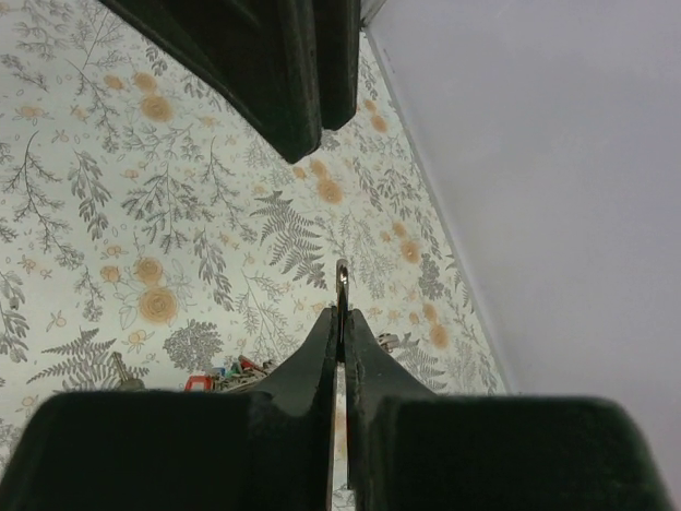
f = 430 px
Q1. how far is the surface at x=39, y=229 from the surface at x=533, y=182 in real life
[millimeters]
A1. 672 millimeters

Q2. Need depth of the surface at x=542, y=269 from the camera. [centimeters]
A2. 68.9 centimeters

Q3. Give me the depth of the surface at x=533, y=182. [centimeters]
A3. 68.7 centimeters

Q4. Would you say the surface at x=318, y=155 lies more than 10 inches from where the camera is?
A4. yep

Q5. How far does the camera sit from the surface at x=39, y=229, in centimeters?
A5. 42.6 centimeters

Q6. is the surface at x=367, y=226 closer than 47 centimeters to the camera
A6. nope

